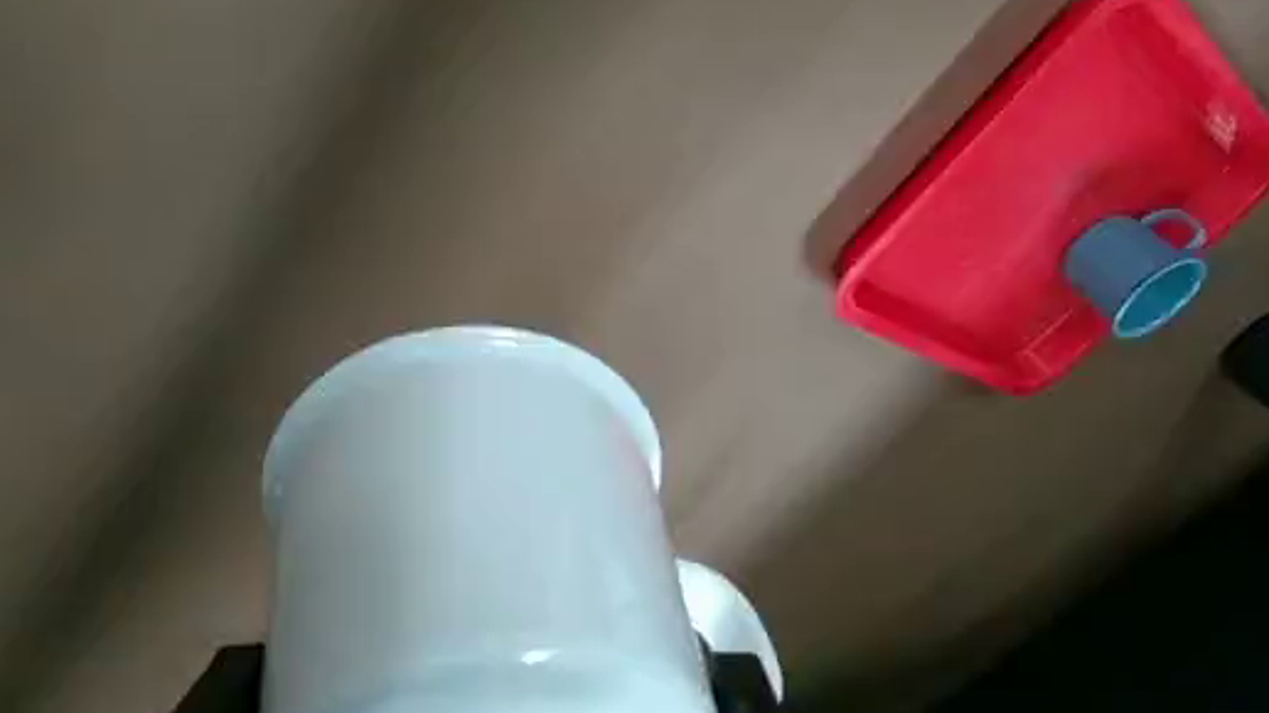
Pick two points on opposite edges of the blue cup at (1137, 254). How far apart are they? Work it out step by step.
Physical size ≈ 9.3 cm
Endpoints: (1108, 219), (1182, 308)
Apparent size = sqrt((1182 - 1108)^2 + (308 - 219)^2) = 116 px
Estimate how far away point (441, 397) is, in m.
0.15
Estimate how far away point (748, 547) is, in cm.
88.0
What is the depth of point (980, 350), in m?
0.77
